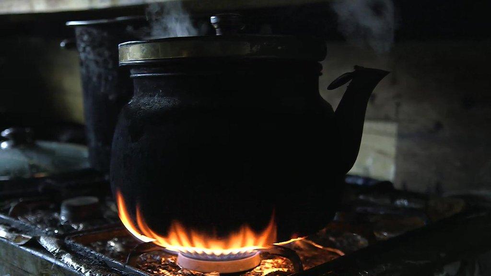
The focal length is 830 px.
### Please tell me how long the pot lid @ <223, 44> is. Measure in centimetres. Digits only.
21.9

### How long is the burner cap @ <219, 263> please, in centimetres? Digits only.
9.7

### What's the depth of the burner cap @ <219, 263> in this frame, in centimetres? Digits only.
96.4

### I'm about to grab the large metal pot @ <233, 133>. How wide is it, in centimetres? Digits only.
26.7

### From where this photo was taken, how far away is the large metal pot @ <233, 133>, in centimetres? Digits only.
87.2

